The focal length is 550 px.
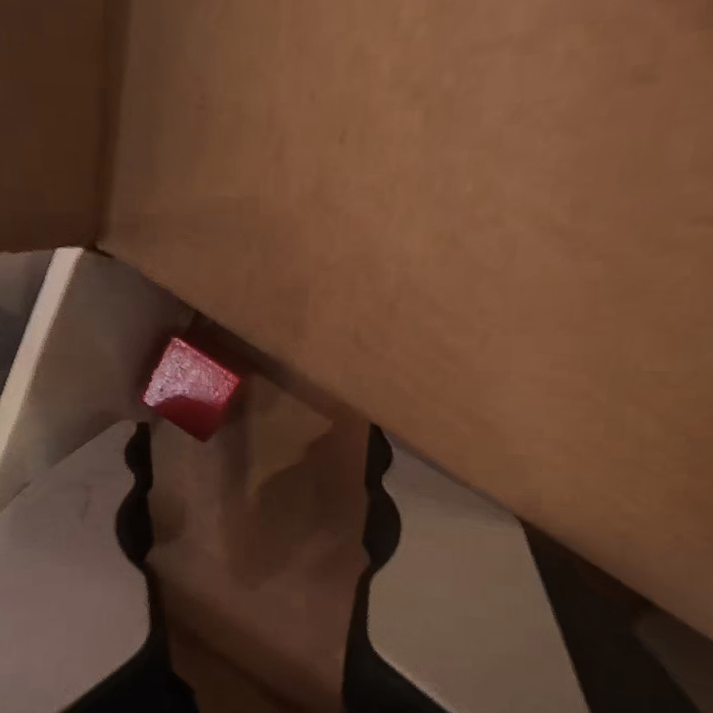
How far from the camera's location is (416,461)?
0.362 ft

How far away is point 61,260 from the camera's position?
9.8 cm

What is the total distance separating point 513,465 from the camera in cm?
8.9

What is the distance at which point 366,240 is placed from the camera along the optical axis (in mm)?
78

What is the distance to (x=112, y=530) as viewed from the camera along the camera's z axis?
0.081 m

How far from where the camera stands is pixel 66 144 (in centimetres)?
7.7

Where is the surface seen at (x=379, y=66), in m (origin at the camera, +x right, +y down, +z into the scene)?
(0.001, -0.029, 0.065)

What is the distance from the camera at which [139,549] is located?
91 millimetres

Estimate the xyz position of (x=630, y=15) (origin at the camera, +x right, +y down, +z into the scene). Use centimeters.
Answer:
(2.2, -2.7, 5.6)

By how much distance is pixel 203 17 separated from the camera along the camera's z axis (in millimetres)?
68

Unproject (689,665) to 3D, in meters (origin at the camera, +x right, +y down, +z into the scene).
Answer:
(0.070, 0.066, 0.118)

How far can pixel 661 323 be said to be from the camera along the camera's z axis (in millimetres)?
71
